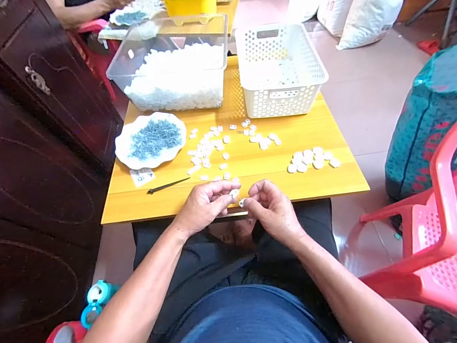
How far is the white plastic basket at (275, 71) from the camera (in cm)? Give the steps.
Edges: (281, 24), (281, 116)
Actual span across the line of sight ≈ 27.5 cm
Apparent span = 116 - 24 = 92 px
Focal length ≈ 210 px
Distance from the camera = focal length × actual span / apparent span = 210 × 27.5 / 92 = 62.8 cm
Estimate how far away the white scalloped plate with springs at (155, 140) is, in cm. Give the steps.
Edges: (115, 140), (185, 140)
Actual span across the line of sight ≈ 19.2 cm
Apparent span = 185 - 115 = 70 px
Distance from the camera = focal length × actual span / apparent span = 210 × 19.2 / 70 = 57.6 cm
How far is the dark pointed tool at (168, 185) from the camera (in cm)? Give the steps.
Edges: (147, 192), (189, 178)
Actual span across the line of sight ≈ 10.7 cm
Apparent span = √((189 - 147)² + (192 - 178)²) = 44 px
Distance from the camera = focal length × actual span / apparent span = 210 × 10.7 / 44 = 51.1 cm
